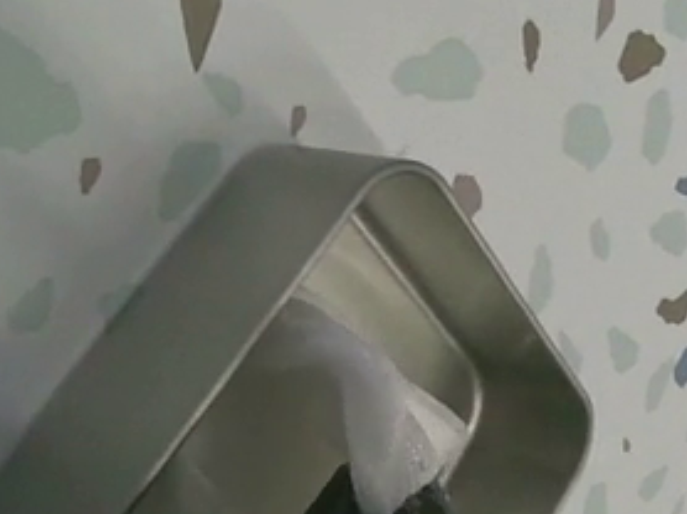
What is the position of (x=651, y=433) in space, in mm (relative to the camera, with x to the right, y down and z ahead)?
(87, 50, 264)

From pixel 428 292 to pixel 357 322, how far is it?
0.053 feet

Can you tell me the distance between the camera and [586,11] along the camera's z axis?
0.211 meters

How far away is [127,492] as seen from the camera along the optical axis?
0.119 m

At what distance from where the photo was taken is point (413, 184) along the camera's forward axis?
148 mm

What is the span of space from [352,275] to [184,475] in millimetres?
47

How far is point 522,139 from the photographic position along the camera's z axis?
0.203 metres

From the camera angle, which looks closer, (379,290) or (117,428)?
(117,428)

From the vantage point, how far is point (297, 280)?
0.129 m

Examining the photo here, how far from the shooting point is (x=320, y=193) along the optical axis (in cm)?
13.9

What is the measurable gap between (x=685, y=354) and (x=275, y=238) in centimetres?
17.2

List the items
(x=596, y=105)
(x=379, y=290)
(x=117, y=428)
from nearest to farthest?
(x=117, y=428) < (x=379, y=290) < (x=596, y=105)

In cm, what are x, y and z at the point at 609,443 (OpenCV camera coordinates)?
(7.1, 4.9, 24.8)

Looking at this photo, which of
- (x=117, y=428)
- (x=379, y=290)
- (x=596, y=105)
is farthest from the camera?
(x=596, y=105)

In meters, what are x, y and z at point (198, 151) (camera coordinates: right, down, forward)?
(-0.022, -0.016, 0.151)

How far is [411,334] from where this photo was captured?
188 mm

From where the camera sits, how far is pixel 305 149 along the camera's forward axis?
6.05 inches

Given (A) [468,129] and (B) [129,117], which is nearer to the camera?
(B) [129,117]

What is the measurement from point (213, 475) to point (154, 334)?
28 millimetres

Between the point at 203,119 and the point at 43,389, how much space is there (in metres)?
0.046

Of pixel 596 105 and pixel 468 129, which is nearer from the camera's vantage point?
pixel 468 129

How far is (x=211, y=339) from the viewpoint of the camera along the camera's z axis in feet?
0.428
